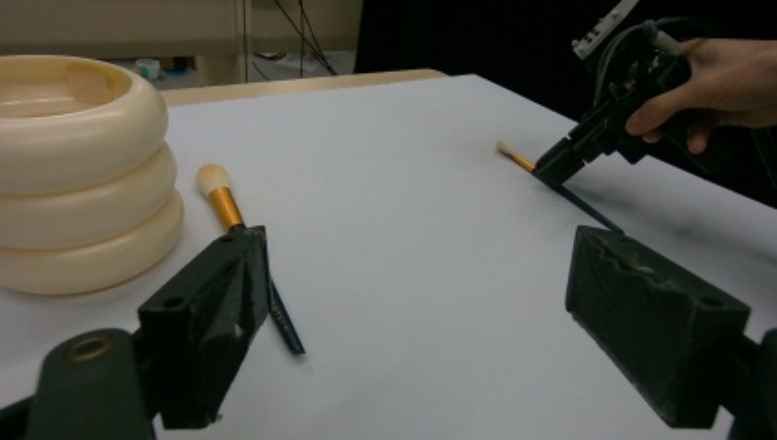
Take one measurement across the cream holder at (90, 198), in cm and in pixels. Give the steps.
Physical size ~ 12.9 cm
Edges: (91, 61), (91, 290)
Size in the image = 290 - 61 = 229 px
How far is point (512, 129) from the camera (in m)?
0.515
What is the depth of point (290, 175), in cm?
34.3
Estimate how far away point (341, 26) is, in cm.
172.8
